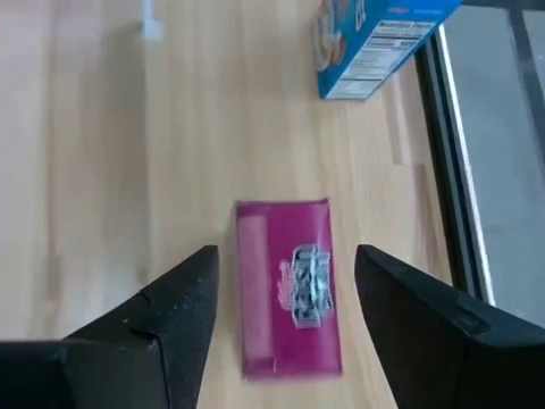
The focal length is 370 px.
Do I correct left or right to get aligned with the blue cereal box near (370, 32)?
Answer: Right.
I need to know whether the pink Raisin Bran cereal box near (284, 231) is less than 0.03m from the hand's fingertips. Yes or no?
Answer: No.
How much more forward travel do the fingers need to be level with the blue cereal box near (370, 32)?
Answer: 0.147m.
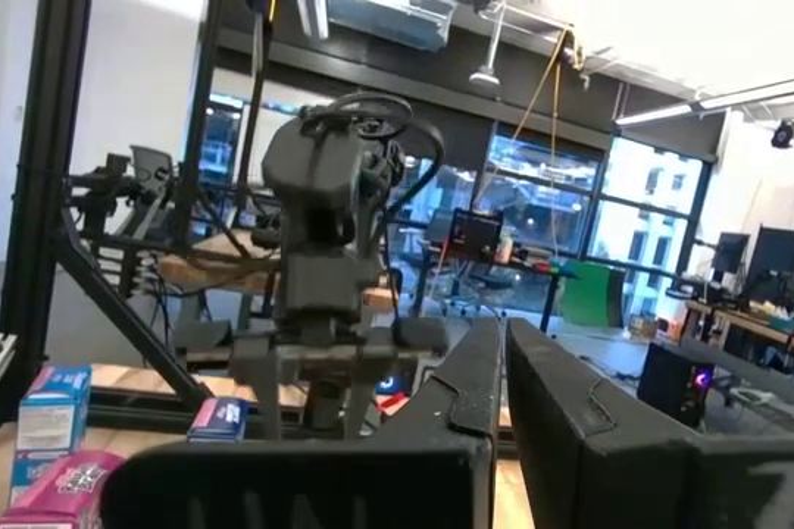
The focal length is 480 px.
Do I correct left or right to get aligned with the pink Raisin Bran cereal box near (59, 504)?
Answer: Left.
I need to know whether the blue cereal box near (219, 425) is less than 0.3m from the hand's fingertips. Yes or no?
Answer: No.
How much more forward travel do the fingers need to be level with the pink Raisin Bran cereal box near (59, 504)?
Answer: 0.133m.
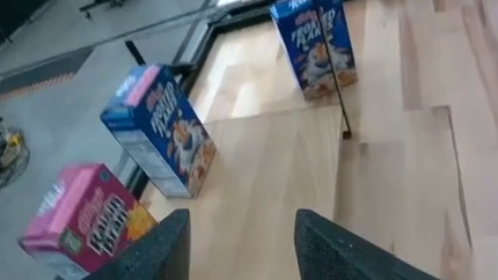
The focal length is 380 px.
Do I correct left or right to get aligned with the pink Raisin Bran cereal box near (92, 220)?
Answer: Left.
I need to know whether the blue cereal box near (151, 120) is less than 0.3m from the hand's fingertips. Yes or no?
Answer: Yes.
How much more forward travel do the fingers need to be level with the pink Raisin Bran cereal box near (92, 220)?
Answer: 0.138m.
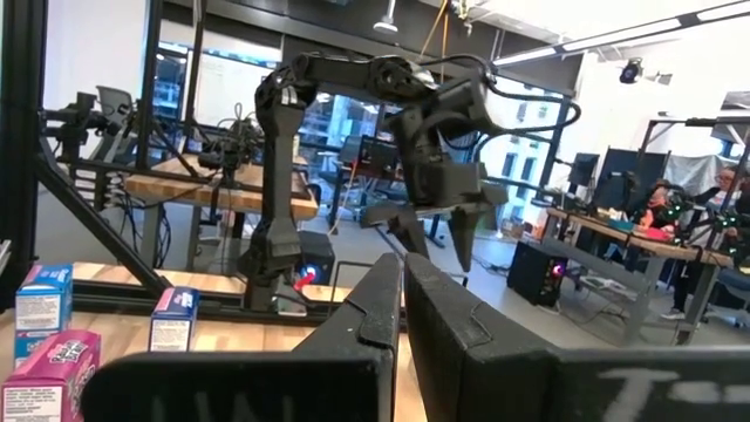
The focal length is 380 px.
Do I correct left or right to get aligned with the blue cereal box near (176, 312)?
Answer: Left.
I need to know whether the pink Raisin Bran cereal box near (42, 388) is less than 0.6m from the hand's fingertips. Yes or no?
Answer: Yes.
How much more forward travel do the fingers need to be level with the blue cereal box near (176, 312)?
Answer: 0.270m.
